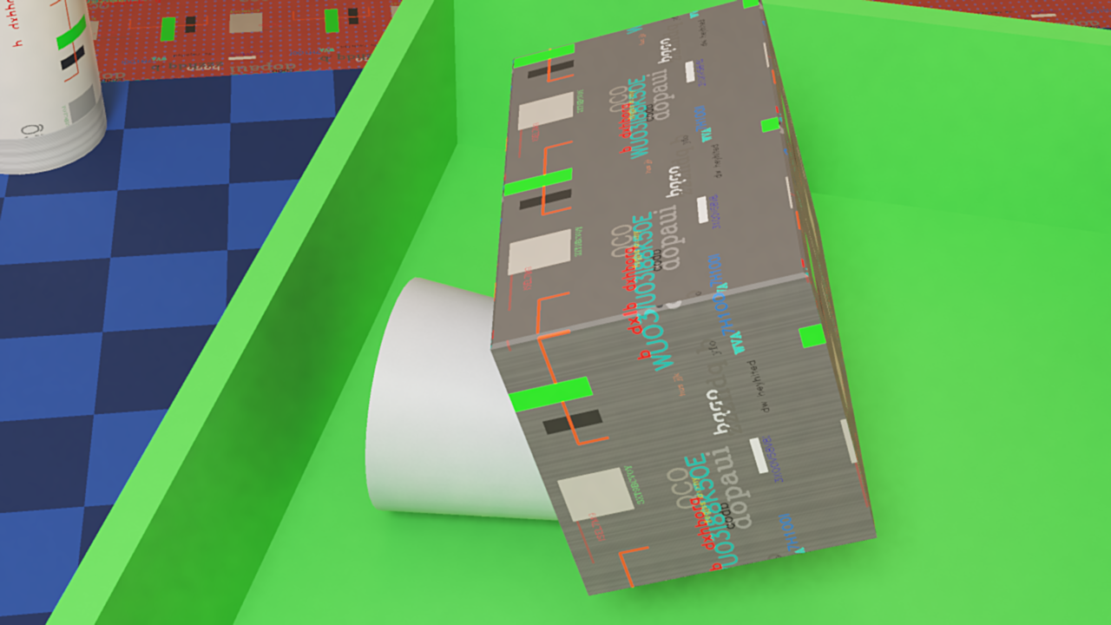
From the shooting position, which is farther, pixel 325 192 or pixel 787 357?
pixel 325 192

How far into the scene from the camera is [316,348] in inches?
20.02

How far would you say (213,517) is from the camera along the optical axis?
0.44m

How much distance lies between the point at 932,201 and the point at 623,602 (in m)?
0.21

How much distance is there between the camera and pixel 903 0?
8.302 ft

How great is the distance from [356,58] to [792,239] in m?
2.07

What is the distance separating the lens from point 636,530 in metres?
0.40

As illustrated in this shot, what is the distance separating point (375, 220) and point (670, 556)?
18.5 cm

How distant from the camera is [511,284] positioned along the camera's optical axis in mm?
389

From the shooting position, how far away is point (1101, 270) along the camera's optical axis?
23.36 inches

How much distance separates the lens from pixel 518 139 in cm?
44.0

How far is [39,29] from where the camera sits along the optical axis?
601mm

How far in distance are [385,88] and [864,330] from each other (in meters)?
0.17

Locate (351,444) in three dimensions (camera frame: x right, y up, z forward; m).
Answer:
(-0.060, -0.039, 0.524)

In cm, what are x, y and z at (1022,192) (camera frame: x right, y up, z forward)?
(15.8, 4.1, 60.6)

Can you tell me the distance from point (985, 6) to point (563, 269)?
2.26 metres

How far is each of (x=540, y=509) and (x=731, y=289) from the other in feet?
0.42

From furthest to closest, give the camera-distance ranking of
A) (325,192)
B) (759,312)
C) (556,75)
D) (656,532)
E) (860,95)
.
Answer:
(860,95) > (325,192) > (556,75) > (656,532) > (759,312)

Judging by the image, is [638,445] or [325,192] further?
[325,192]

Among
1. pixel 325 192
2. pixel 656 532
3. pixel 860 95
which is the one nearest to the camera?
pixel 656 532

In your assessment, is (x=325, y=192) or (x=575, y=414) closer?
(x=575, y=414)

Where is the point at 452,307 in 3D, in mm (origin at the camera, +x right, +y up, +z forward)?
(-27, 1, 474)

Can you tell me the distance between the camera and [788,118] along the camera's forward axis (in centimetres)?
46.1
